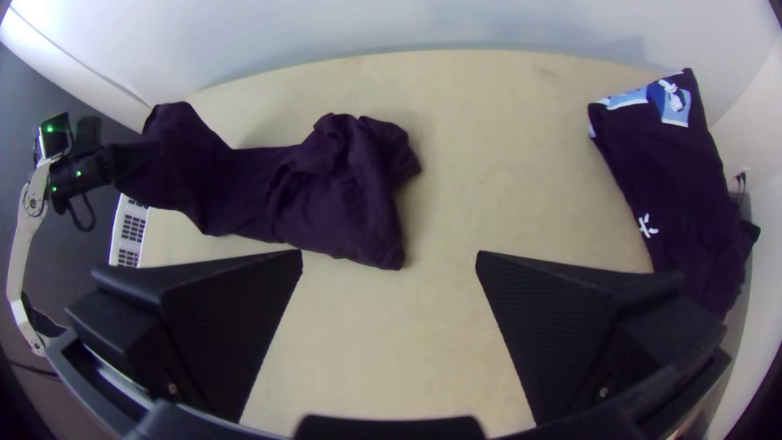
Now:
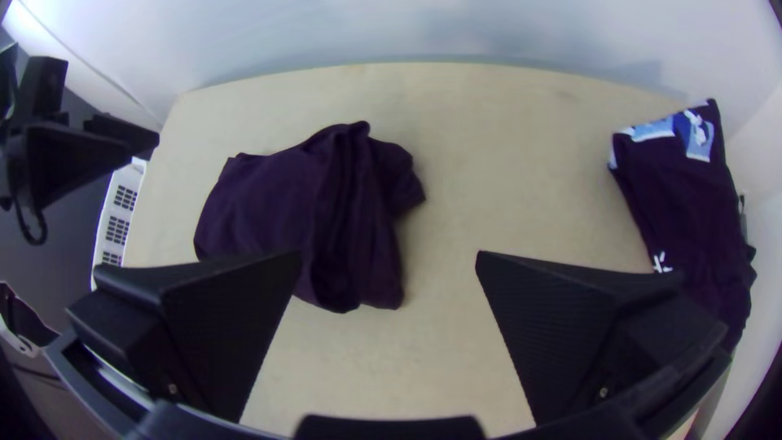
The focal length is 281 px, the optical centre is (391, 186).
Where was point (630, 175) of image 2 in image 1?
[607, 142]
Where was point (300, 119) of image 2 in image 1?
[306, 108]
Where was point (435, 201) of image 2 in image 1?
[430, 171]
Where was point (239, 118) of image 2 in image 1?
[248, 111]
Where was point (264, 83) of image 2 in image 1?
[270, 78]
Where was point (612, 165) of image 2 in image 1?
[592, 134]
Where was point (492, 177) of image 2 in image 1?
[480, 149]
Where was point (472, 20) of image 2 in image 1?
[458, 10]
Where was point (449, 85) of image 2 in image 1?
[439, 69]
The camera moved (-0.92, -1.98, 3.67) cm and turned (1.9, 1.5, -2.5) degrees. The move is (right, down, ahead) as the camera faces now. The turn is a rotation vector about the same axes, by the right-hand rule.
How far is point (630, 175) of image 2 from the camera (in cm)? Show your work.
Same point in image 1: (607, 142)
Lens distortion: too large to triangulate
Estimated depth ≈ 20.3 cm
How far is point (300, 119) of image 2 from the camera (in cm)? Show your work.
Same point in image 1: (306, 108)
Lens distortion: small
With the camera's turn undone = (306, 108) rotated by (-1.9, -1.5, 2.5) degrees = (302, 114)
Parallax in y = 114 − 119 = -5 px, too small to triangulate
Estimated depth ≈ 39.9 cm
